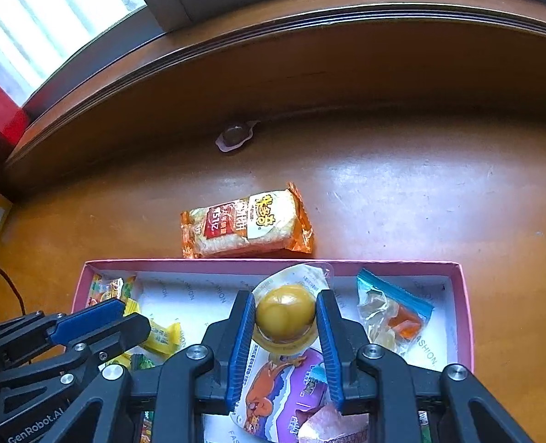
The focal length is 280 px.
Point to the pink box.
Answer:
(465, 308)

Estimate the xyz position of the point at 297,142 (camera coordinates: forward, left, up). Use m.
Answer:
(0.244, -0.021, 0.069)

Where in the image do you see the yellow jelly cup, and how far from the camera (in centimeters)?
(285,316), 11.5 centimeters

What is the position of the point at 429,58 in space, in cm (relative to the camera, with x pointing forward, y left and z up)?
(18.3, -12.8, 13.8)

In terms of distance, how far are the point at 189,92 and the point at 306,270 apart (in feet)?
0.729

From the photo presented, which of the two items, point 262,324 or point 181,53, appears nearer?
point 262,324

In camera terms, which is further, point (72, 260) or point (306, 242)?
point (72, 260)

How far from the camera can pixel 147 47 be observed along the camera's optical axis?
0.292 metres

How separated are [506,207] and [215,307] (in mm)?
217

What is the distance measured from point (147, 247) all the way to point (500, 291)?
0.905 ft

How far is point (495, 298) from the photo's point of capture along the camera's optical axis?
12.6 cm

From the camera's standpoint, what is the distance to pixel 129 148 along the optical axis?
341mm

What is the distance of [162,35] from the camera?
29.3 centimetres

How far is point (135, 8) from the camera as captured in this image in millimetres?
299

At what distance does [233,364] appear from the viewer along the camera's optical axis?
7.7 centimetres

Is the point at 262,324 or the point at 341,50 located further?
the point at 341,50

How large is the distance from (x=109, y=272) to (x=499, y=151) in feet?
1.107

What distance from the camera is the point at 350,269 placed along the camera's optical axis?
146 millimetres

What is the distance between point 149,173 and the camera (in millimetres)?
298

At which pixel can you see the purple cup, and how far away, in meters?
(281,395), 0.132 meters
